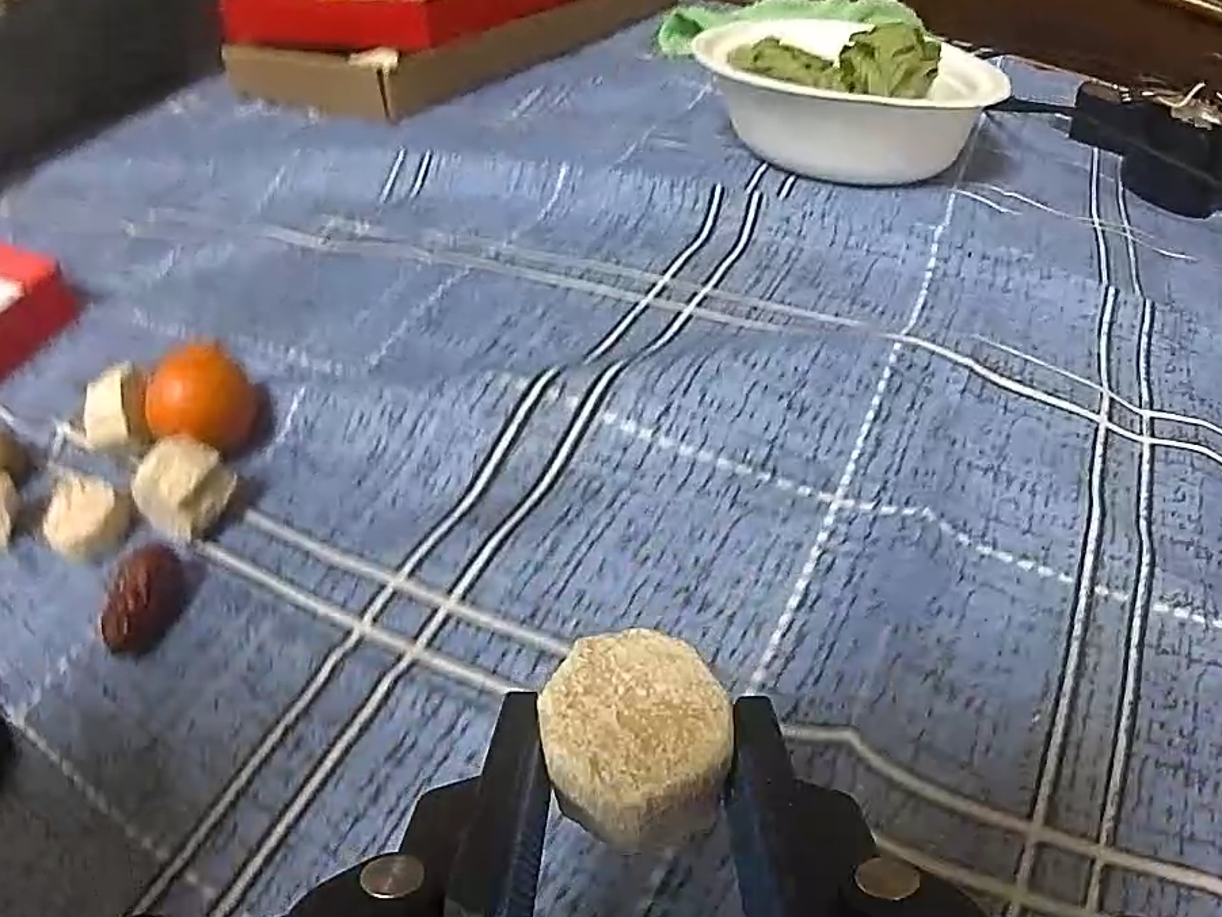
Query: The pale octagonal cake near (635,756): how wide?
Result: about 2.5 centimetres
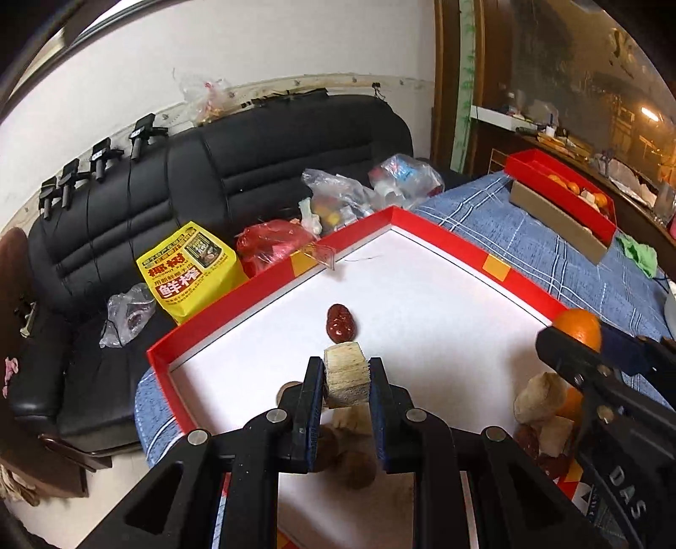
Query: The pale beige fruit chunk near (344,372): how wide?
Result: about 1.8 centimetres
